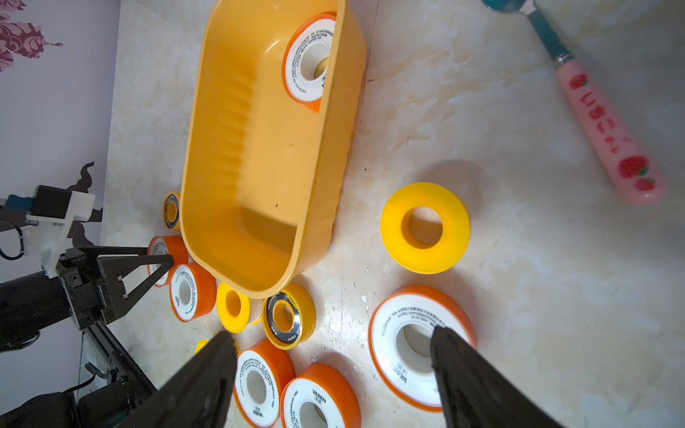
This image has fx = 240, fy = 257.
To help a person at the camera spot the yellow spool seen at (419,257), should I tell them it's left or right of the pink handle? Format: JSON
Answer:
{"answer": "left"}
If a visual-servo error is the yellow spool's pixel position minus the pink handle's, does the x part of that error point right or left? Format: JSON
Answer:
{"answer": "left"}
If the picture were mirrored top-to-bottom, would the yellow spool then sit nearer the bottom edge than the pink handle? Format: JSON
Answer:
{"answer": "no"}
